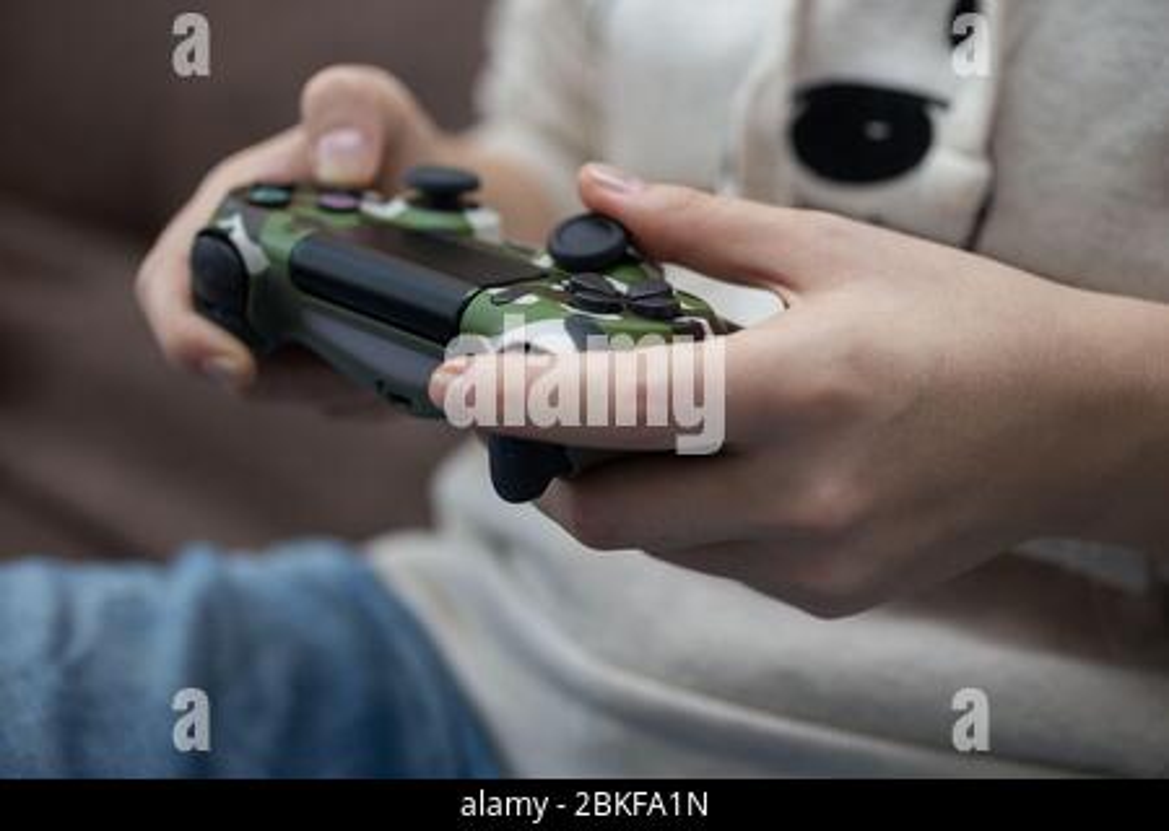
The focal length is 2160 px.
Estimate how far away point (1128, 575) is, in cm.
59.9
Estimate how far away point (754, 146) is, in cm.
60.8
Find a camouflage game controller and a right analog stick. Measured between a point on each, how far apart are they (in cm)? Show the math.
Camouflage game controller: at (427, 292), depth ≈ 51.4 cm
Right analog stick: at (588, 242), depth ≈ 52.8 cm
Offset in the image plane ≈ 4.1 cm
Depth offset = 52.8 − 51.4 = 1.4 cm
Total distance = √(offset in the image plane² + depth offset²) = √(4.1² + 1.4²) = 4.3 cm
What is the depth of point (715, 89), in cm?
63.6
